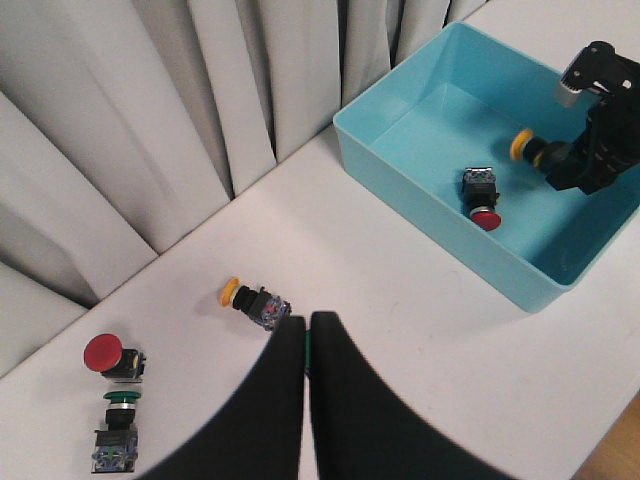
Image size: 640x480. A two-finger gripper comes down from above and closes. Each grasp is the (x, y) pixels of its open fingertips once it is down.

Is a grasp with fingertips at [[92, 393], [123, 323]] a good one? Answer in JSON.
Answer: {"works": true}

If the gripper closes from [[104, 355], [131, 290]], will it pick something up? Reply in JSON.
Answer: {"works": false, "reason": "finger_hits_object"}

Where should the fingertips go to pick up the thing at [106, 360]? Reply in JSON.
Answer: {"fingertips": [[97, 385], [132, 333]]}

